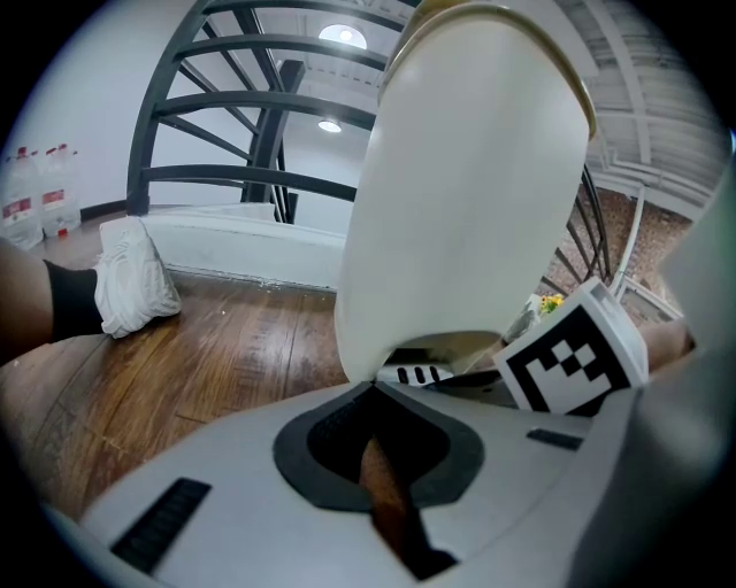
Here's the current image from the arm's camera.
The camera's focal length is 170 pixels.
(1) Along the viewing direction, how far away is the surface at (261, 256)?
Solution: 30.5 cm
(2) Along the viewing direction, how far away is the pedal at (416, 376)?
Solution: 19.5 cm
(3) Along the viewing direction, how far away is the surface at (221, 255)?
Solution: 28.0 cm
